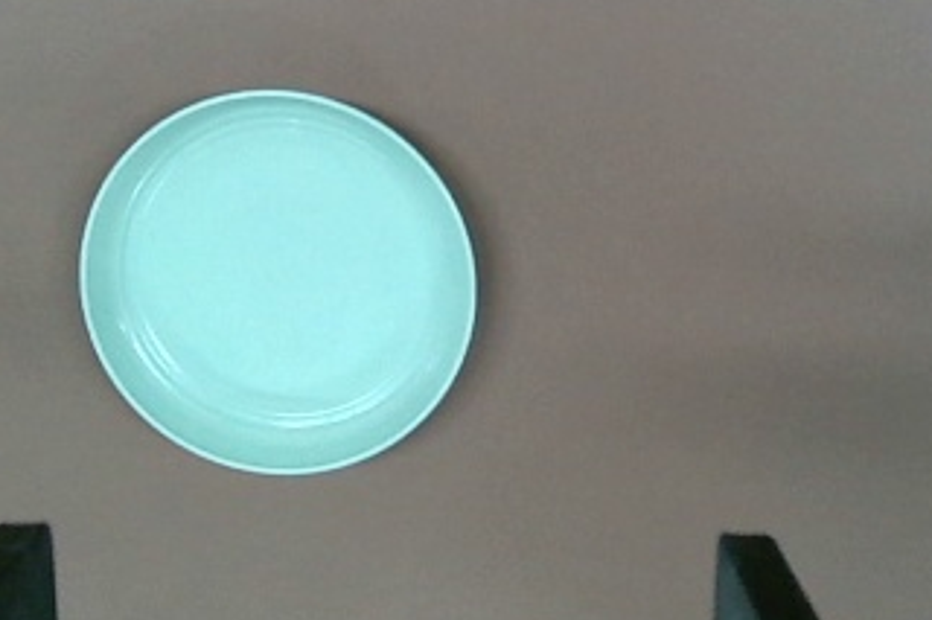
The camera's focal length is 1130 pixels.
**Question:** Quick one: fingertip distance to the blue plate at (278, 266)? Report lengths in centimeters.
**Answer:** 42.4

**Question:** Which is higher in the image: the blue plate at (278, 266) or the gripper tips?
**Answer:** the blue plate at (278, 266)

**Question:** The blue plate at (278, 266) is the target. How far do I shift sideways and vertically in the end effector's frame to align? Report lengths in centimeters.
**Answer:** left: 8.4, down: 4.9

